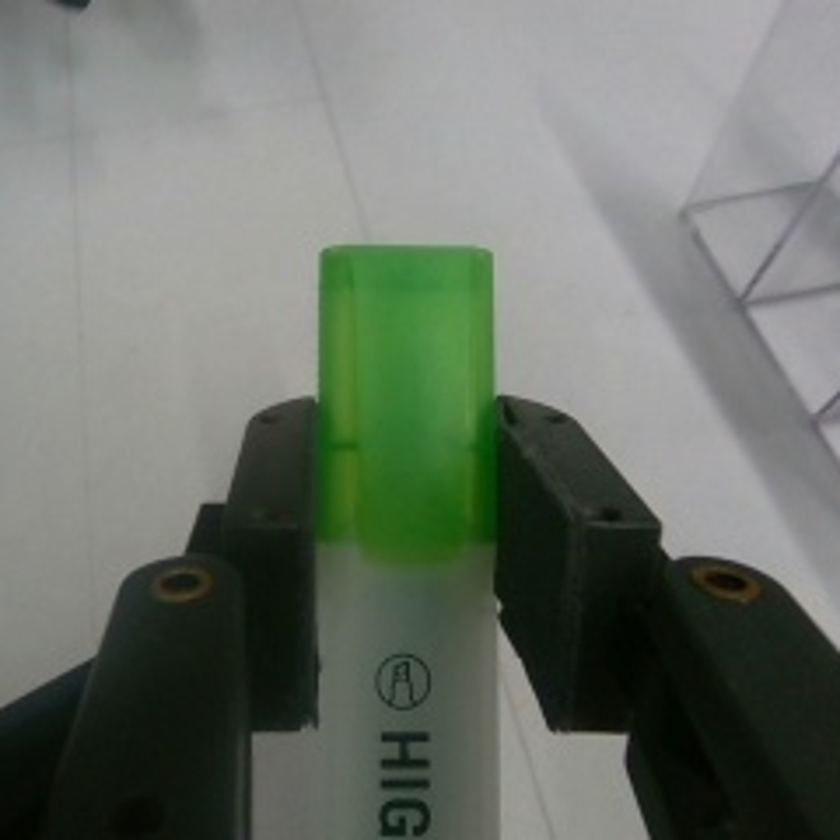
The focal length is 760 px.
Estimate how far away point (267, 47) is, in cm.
29.8
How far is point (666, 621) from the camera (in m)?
0.068
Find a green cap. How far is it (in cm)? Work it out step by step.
Location: (404, 295)
Edge pixels: (407, 250), (407, 561)
Apparent size = 561 − 250 = 311 px
Physical size ≈ 3.7 cm
Depth = focal length × physical size ÷ apparent size = 760 × 3.7 ÷ 311 = 9.0 cm
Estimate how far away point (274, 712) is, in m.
0.075
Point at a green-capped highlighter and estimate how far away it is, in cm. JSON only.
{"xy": [407, 719], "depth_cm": 8.4}
